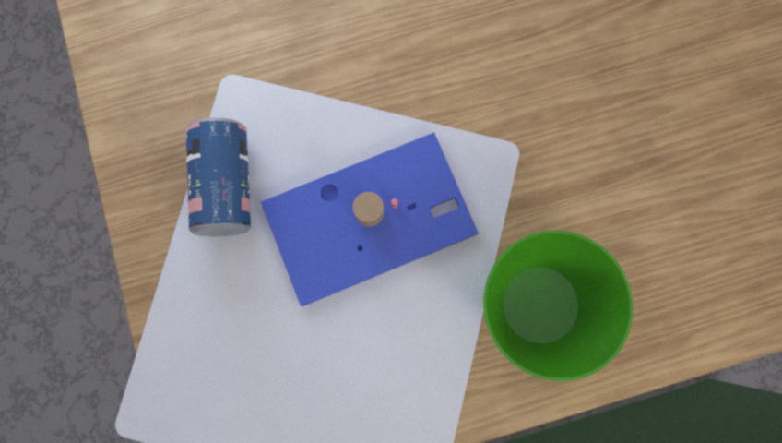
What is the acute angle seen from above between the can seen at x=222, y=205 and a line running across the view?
Roughly 86 deg
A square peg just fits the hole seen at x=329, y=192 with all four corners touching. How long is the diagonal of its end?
Roughly 2.1 cm
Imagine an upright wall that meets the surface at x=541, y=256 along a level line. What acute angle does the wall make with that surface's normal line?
Roughly 67 deg
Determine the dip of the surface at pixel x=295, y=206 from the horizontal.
Roughly 0 deg
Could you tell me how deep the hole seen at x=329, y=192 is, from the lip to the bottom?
Roughly 0.6 cm
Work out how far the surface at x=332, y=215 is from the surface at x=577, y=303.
Roughly 29.5 cm
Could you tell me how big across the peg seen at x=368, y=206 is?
Roughly 3.3 cm
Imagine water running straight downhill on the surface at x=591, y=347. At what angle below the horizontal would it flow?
Roughly 68 deg
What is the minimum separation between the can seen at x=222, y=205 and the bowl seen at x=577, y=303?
Roughly 26.2 cm
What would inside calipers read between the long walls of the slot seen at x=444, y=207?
Roughly 1.3 cm
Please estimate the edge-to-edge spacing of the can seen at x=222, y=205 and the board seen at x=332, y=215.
Roughly 1.4 cm
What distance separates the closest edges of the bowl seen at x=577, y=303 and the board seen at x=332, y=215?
Roughly 5.3 cm
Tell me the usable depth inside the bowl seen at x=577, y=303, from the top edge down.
Roughly 7.3 cm
